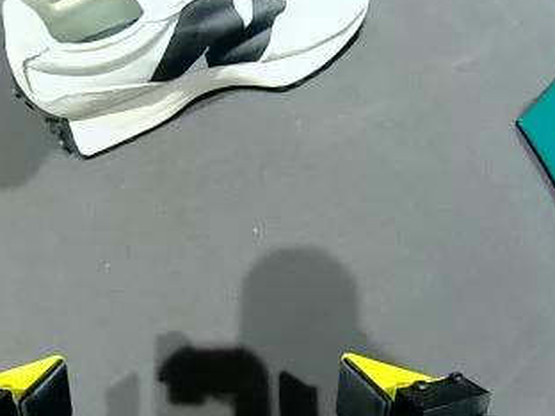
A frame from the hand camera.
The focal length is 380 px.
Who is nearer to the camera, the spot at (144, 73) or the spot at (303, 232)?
The spot at (144, 73)
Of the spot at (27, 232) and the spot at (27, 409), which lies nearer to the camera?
The spot at (27, 409)
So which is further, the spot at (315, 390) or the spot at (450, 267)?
The spot at (450, 267)
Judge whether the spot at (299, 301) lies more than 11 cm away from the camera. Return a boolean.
True
